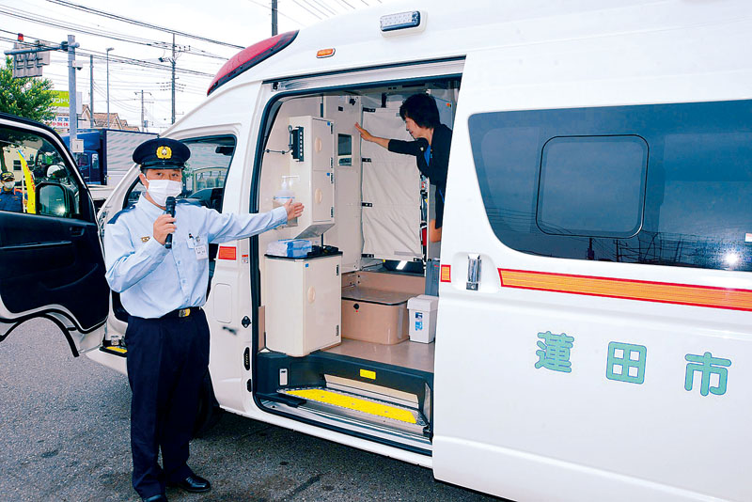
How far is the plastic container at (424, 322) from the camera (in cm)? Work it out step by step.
Edge pixels: (422, 294), (419, 343)
True size: about 34.4 cm
Size in the image = sqrt((422 - 419)^2 + (343 - 294)^2) = 49 px
Focal length: about 580 px
Distance from the camera = focal length * true size / size in the image = 580 * 34.4 / 49 = 407.2 cm
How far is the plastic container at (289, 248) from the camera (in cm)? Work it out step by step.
Edge pixels: (266, 248), (312, 248)
True size: about 28.9 cm
Size in the image = 312 - 266 = 46 px
Distance from the camera = focal length * true size / size in the image = 580 * 28.9 / 46 = 364.4 cm
